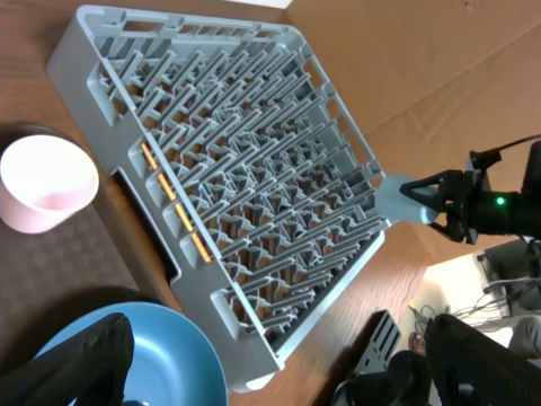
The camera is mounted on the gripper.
Which of these two is further from the camera: point (76, 283), point (526, 332)?
point (526, 332)
Tell me the distance from the camera to point (384, 126).
95.0 centimeters
Are the camera and point (303, 331) more than 30 centimeters apart?
yes
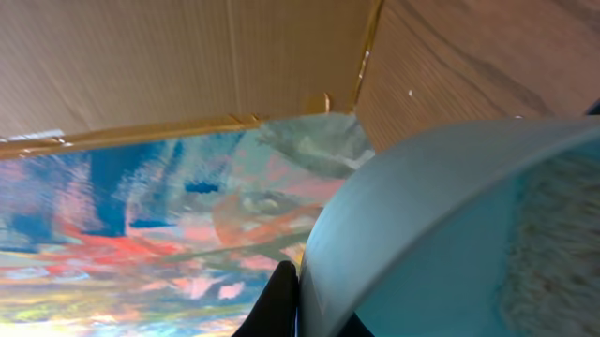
Which of these two is further from the camera: point (67, 164), point (66, 23)?
point (67, 164)
Tell me the distance from the camera to point (554, 100).
18.8 centimeters
Are the camera and point (298, 168) more than 40 centimeters apart?
yes
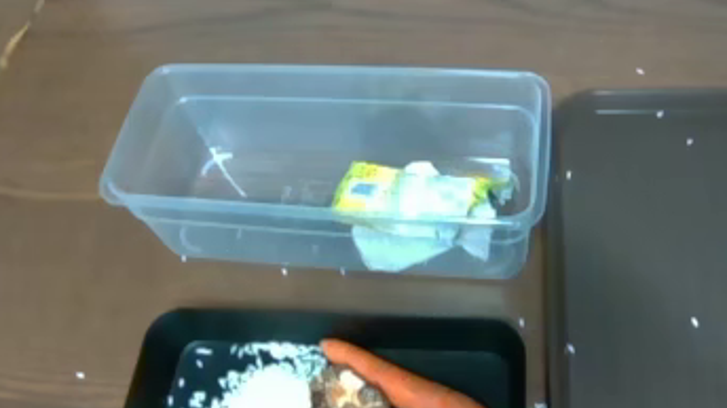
Tell me the distance from the camera to point (723, 305).
47.3 centimeters
Are the camera and point (157, 250) more than 24 centimeters apart?
yes
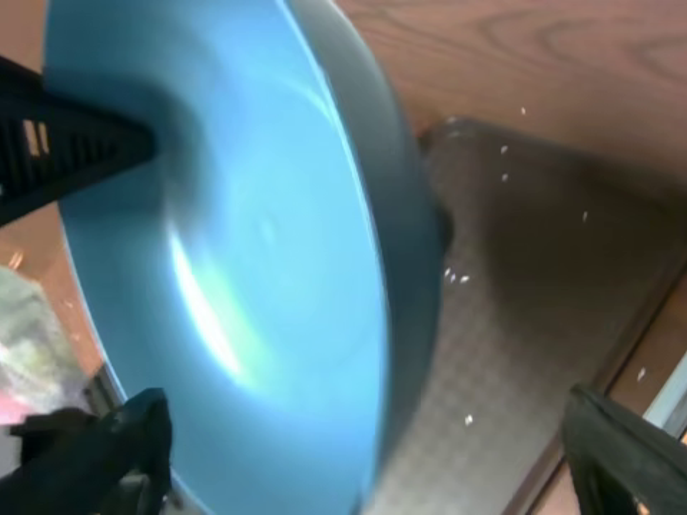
Tell me the distance from the camera to point (587, 292).
37.7 centimeters
Are the camera and point (33, 57) more than 200 centimeters apart?
no
